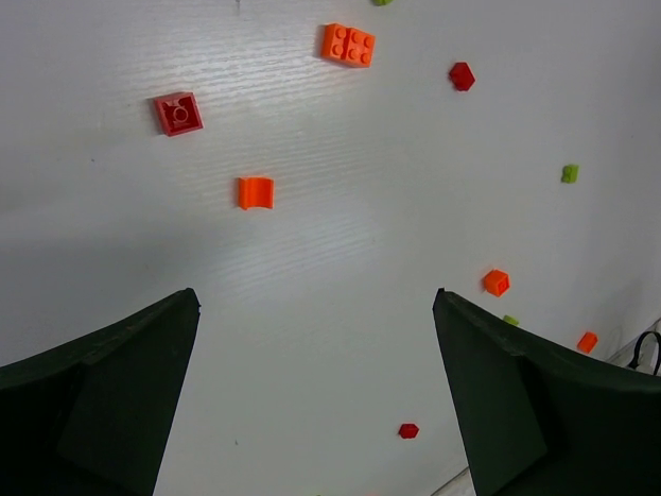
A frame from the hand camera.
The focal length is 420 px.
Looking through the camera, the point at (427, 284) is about 32.4cm away.
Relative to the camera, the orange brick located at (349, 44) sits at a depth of 21.3cm.
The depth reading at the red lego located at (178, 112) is 18.7cm.
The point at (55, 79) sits 16.3cm from the camera.
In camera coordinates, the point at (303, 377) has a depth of 28.5cm.
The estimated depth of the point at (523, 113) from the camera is 32.0cm.
